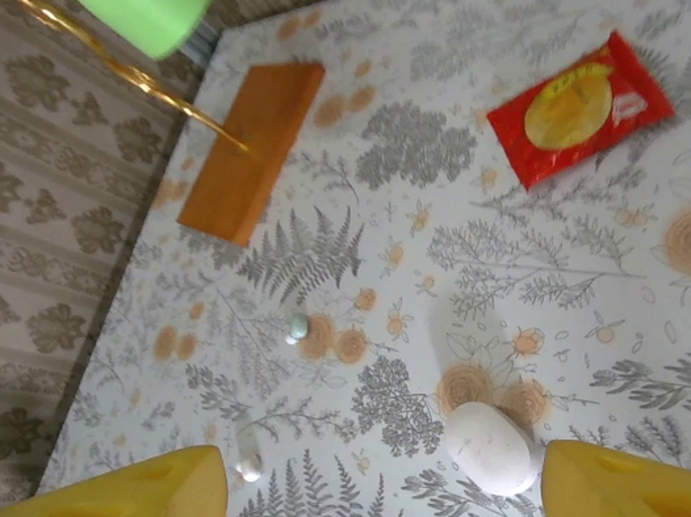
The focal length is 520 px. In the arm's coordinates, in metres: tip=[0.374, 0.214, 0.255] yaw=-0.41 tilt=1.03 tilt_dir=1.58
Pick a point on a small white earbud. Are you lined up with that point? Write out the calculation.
Small white earbud: pixel (247, 466)
Going straight down, the gripper lands at: (632, 501)
Gap right in the image ≈ -0.283 m
Gap up in the image ≈ 0.037 m
Image right, in the arm's axes = (cos(yaw), sin(yaw)) = (cos(-0.41), sin(-0.41)) = (0.917, -0.399)
Image up, in the arm's axes = (-sin(yaw), cos(yaw)) = (0.399, 0.917)
Move = gap right · image right + gap up · image up = -0.283 · (0.917, -0.399) + 0.037 · (0.399, 0.917) = (-0.245, 0.147) m
Goal = tip + move = (0.374, 0.214) + (-0.245, 0.147) = (0.129, 0.361) m
Distance to move = √((-0.245)² + 0.147²) = 0.286 m
Lined up (within 0.02 m)? 0.286 ≥ 0.02, so no
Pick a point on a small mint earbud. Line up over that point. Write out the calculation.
Small mint earbud: pixel (297, 328)
Going straight down, the gripper lands at: (632, 501)
Gap right in the image ≈ -0.232 m
Gap up in the image ≈ 0.145 m
Image right, in the arm's axes = (cos(yaw), sin(yaw)) = (cos(-0.41), sin(-0.41)) = (0.917, -0.399)
Image up, in the arm's axes = (-sin(yaw), cos(yaw)) = (0.399, 0.917)
Move = gap right · image right + gap up · image up = -0.232 · (0.917, -0.399) + 0.145 · (0.399, 0.917) = (-0.155, 0.226) m
Goal = tip + move = (0.374, 0.214) + (-0.155, 0.226) = (0.219, 0.440) m
Distance to move = √((-0.155)² + 0.226²) = 0.274 m
Lined up to begin with (within 0.02 m)? 0.274 ≥ 0.02, so no
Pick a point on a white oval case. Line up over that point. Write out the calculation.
White oval case: pixel (493, 446)
Going straight down, the gripper lands at: (632, 501)
Gap right in the image ≈ -0.064 m
Gap up in the image ≈ 0.031 m
Image right, in the arm's axes = (cos(yaw), sin(yaw)) = (cos(-0.41), sin(-0.41)) = (0.917, -0.399)
Image up, in the arm's axes = (-sin(yaw), cos(yaw)) = (0.399, 0.917)
Move = gap right · image right + gap up · image up = -0.064 · (0.917, -0.399) + 0.031 · (0.399, 0.917) = (-0.046, 0.054) m
Goal = tip + move = (0.374, 0.214) + (-0.046, 0.054) = (0.328, 0.268) m
Distance to move = √((-0.046)² + 0.054²) = 0.071 m
Lined up to begin with (within 0.02 m)? 0.071 ≥ 0.02, so no
